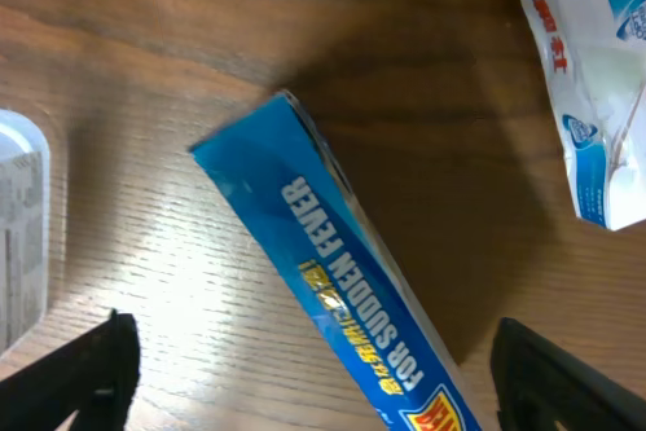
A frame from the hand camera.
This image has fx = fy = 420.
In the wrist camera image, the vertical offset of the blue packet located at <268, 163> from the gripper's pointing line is 40 mm up.
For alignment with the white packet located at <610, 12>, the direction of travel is right.
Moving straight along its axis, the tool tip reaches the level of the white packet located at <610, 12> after 88 mm.
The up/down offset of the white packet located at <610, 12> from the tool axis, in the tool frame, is 69 mm up.
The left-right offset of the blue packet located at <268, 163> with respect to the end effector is 10 mm left.
